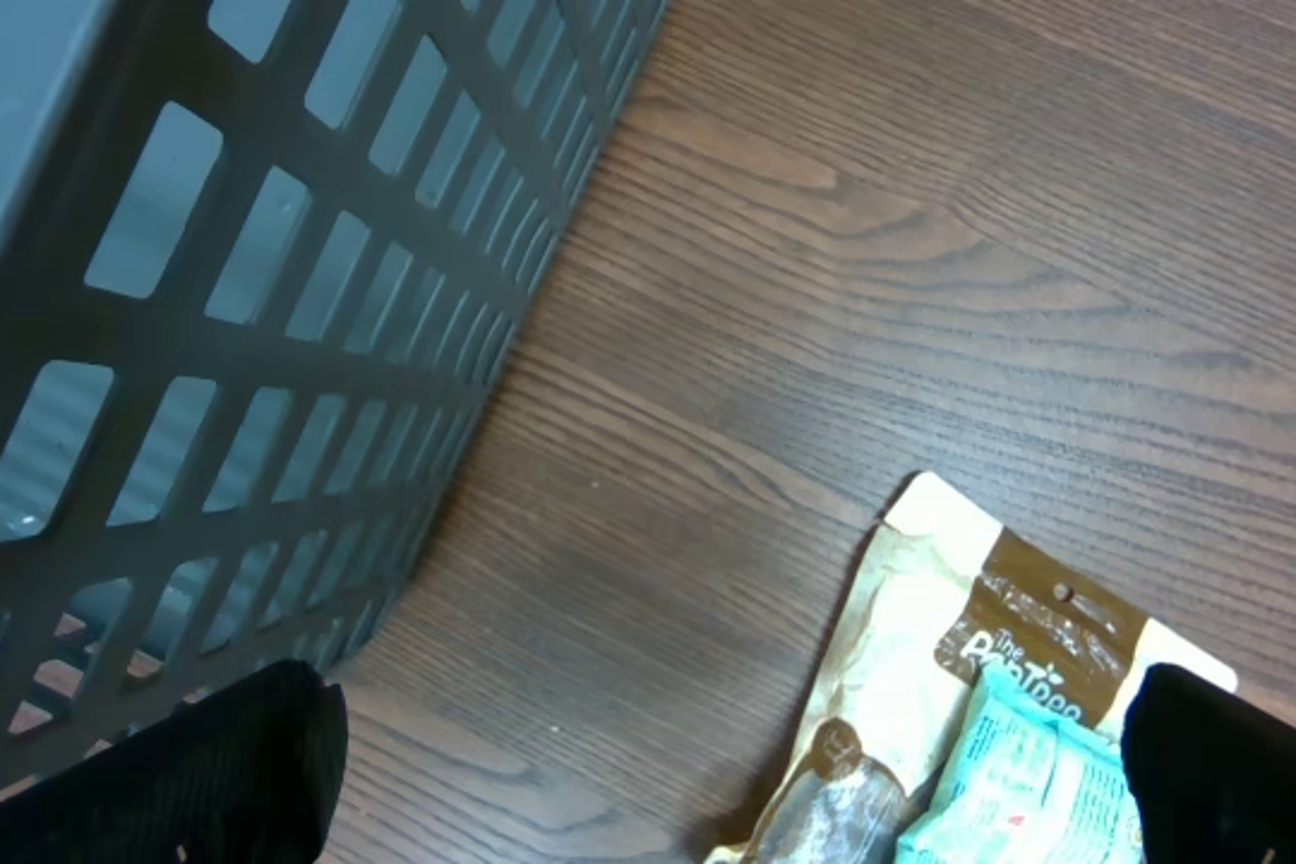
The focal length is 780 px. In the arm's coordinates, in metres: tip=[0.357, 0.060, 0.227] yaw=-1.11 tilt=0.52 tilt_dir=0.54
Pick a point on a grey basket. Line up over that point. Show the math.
Grey basket: at (226, 327)
Where the gripper would land: (729, 548)
Gap right in the image ≈ -0.086 m
Gap up in the image ≈ 0.055 m
Image right, in the arm's axes = (cos(yaw), sin(yaw)) = (cos(-1.11), sin(-1.11)) = (0.445, -0.896)
Image up, in the arm's axes = (-sin(yaw), cos(yaw)) = (0.896, 0.445)
Move = gap right × image right + gap up × image up = -0.086 × (0.445, -0.896) + 0.055 × (0.896, 0.445) = (0.011, 0.102) m
Goal = tip + move = (0.357, 0.060) + (0.011, 0.102) = (0.368, 0.162) m
Length of the move = √(0.011² + 0.102²) = 0.103 m
Lined up already (within 0.02 m)? 0.103 ≥ 0.02, so no
